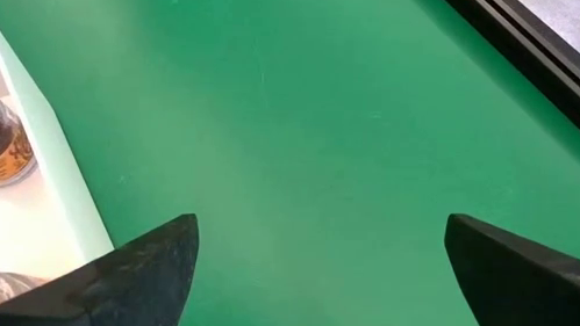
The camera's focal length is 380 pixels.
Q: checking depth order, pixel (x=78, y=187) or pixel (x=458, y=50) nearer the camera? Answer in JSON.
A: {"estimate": "pixel (x=78, y=187)"}
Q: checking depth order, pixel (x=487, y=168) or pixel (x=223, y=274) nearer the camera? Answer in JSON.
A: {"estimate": "pixel (x=223, y=274)"}
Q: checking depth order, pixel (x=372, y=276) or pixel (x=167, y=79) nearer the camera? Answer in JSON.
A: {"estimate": "pixel (x=372, y=276)"}
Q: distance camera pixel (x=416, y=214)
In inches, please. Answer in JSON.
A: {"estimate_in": 9.2}
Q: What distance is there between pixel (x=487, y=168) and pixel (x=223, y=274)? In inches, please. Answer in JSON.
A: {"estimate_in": 7.3}
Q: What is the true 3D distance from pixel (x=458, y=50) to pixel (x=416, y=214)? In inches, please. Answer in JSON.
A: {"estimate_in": 5.6}
